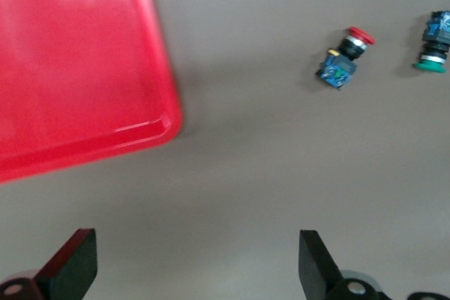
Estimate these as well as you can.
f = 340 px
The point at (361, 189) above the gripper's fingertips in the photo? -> Yes.
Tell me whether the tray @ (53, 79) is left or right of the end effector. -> Measured against the claw, the tray @ (53, 79) lies left.
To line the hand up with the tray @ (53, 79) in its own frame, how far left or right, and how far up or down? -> To center the tray @ (53, 79) on the tool axis, the gripper moves 0.203 m to the left and 0.074 m up.
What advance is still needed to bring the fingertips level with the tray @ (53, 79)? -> The approach-axis offset between the TCP and the tray @ (53, 79) is 0.277 m.
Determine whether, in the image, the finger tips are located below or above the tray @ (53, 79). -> The finger tips appear below the tray @ (53, 79) in the image.
